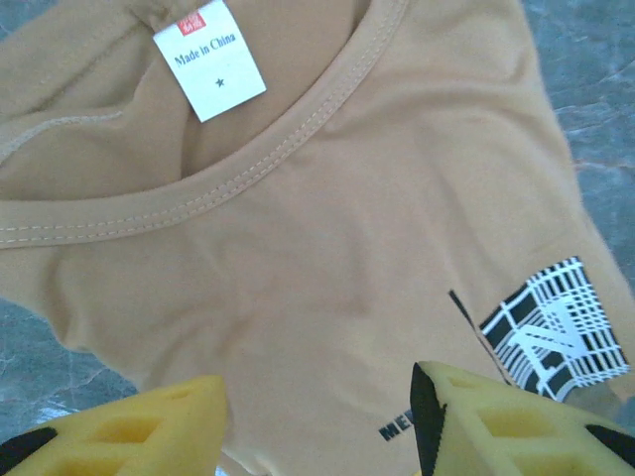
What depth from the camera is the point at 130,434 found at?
6.8cm

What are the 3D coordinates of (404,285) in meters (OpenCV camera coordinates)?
(0.043, 0.022, 0.182)

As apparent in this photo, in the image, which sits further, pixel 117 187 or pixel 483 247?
pixel 483 247

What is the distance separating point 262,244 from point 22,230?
0.298ft

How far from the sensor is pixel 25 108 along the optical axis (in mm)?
144

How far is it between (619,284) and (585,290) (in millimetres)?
25

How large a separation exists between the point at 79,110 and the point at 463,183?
6.57 inches

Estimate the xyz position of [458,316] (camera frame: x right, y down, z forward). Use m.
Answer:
(0.071, 0.038, 0.189)

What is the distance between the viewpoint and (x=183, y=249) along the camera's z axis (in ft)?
0.52

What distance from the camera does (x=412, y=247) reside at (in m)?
0.18

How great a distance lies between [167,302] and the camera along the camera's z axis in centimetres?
16.0

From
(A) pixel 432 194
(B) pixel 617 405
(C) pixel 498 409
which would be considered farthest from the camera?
(B) pixel 617 405

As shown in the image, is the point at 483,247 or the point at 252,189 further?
the point at 483,247

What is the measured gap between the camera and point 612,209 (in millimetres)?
206

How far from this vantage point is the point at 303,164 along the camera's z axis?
16.8 cm

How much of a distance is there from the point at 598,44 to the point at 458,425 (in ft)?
0.72

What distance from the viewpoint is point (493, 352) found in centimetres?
19.1

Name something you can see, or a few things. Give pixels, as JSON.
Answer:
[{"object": "white label", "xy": [211, 59]}]
